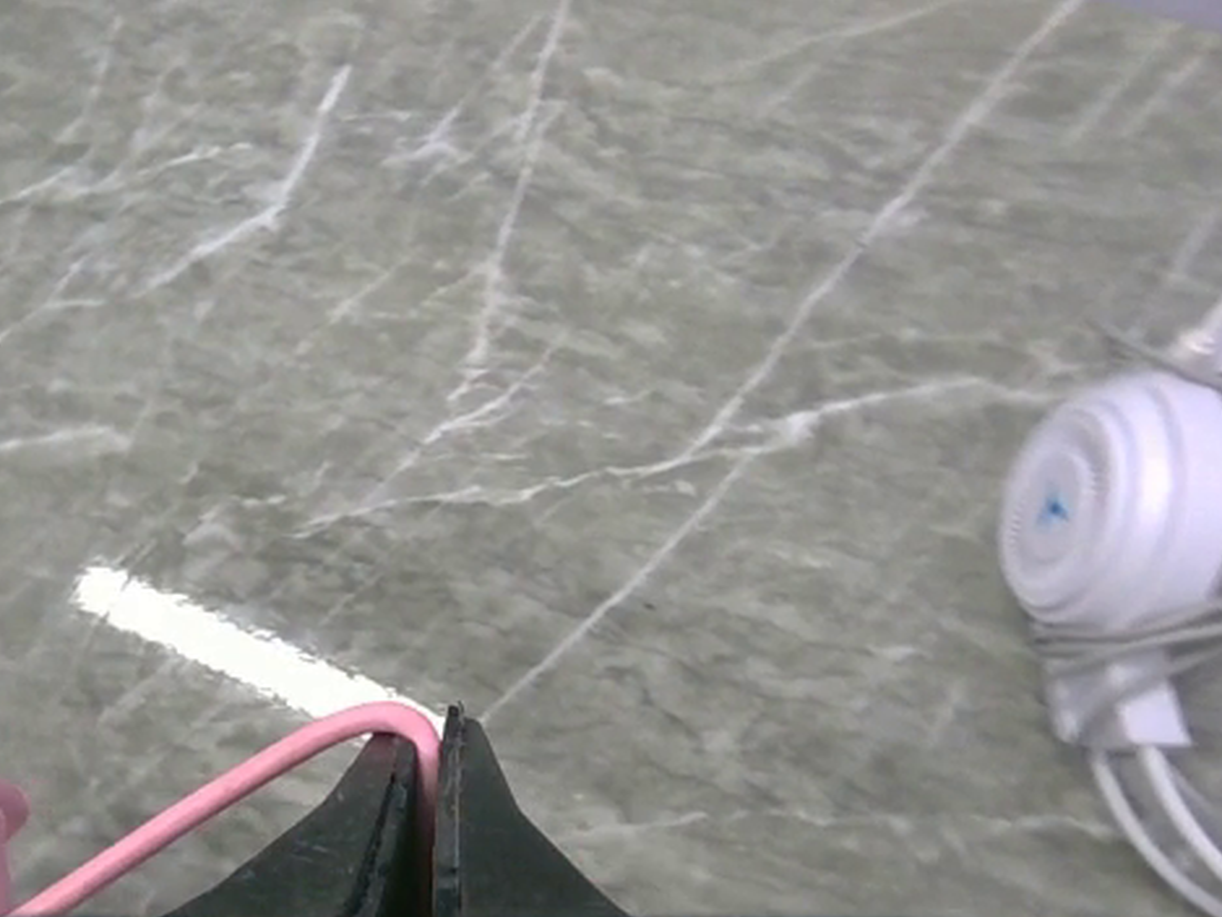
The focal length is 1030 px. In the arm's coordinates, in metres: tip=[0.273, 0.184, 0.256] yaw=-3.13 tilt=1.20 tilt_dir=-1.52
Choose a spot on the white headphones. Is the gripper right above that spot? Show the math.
White headphones: at (1134, 488)
Going straight down, the gripper lands at: (527, 873)
Error right in the picture ≈ 0.197 m
Error up in the picture ≈ 0.110 m
Picture right, in the arm's axes = (cos(yaw), sin(yaw)) = (cos(-3.13), sin(-3.13)) = (-1.000, -0.012)
Picture up, in the arm's axes = (-sin(yaw), cos(yaw)) = (0.012, -1.000)
Move = error right * picture right + error up * picture up = 0.197 * (-1.000, -0.012) + 0.110 * (0.012, -1.000) = (-0.196, -0.112) m
Target = tip + move = (0.273, 0.184) + (-0.196, -0.112) = (0.077, 0.072) m
Distance to move = sqrt((-0.196)^2 + (-0.112)^2) = 0.226 m
Lined up (within 0.02 m)? 0.226 >= 0.02, so no
